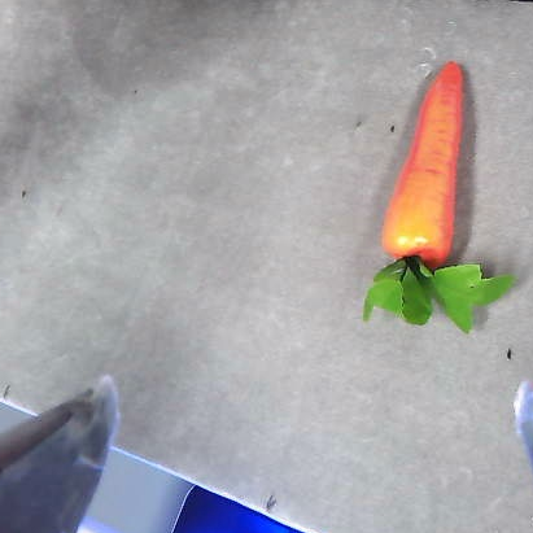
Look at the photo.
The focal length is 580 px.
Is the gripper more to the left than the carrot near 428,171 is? Yes.
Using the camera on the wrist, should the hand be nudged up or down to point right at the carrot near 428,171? Up.
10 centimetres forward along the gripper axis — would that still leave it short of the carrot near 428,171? Yes.
